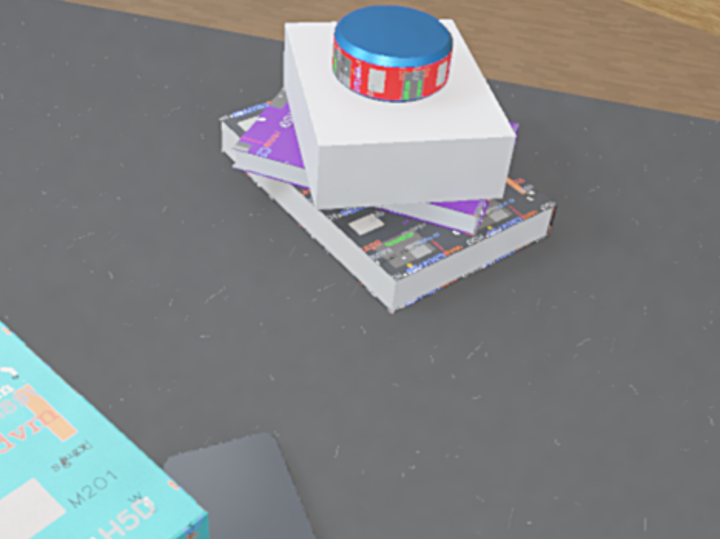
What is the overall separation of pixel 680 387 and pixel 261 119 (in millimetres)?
359

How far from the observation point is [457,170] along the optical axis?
0.642 meters

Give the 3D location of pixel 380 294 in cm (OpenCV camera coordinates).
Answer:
(1.4, 1.7, 64.9)

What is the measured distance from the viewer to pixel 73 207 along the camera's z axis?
70.2cm

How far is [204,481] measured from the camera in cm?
52.3

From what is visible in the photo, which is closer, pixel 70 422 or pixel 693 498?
pixel 70 422

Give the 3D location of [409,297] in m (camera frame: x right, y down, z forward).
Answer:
(0.034, 0.019, 0.649)

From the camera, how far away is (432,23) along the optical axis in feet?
2.186

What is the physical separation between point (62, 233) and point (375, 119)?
0.790ft

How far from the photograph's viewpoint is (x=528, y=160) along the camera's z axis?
79.0 cm

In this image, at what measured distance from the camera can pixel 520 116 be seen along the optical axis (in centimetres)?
84.1

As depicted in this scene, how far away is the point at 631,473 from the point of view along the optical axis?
1.829 ft

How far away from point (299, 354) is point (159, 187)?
0.204m

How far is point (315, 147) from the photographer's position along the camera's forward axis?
0.622 metres

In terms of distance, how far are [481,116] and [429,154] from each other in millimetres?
50
